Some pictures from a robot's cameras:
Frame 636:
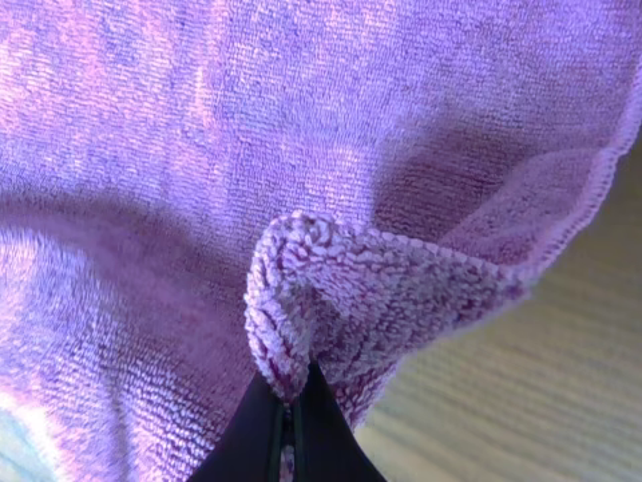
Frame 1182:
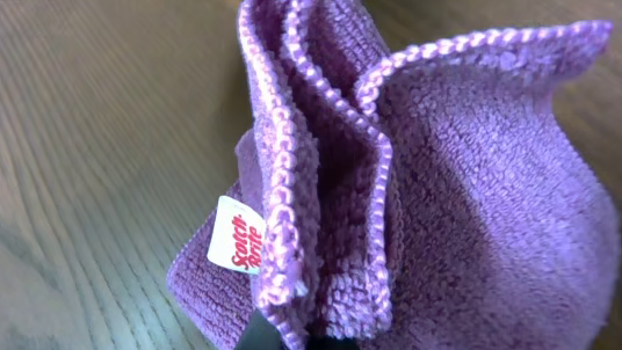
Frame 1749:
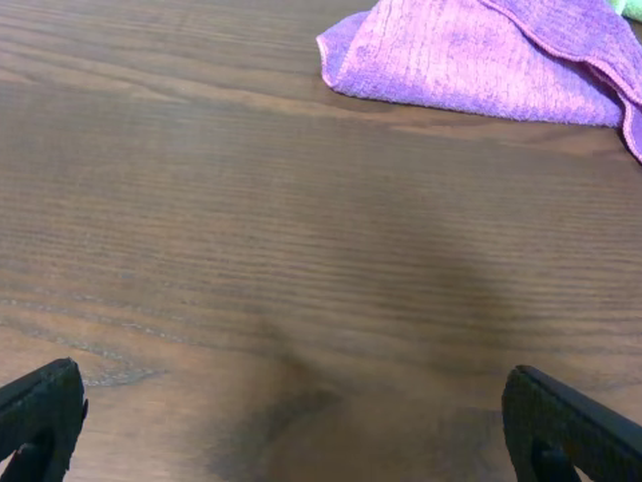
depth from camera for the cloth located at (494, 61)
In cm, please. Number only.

29.7

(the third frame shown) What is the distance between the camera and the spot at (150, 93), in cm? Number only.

28.6

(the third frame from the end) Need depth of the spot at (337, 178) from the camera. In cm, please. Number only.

15.2

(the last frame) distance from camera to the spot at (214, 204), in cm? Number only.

24.4

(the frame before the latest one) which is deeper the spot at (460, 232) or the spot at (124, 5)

spot at (124, 5)

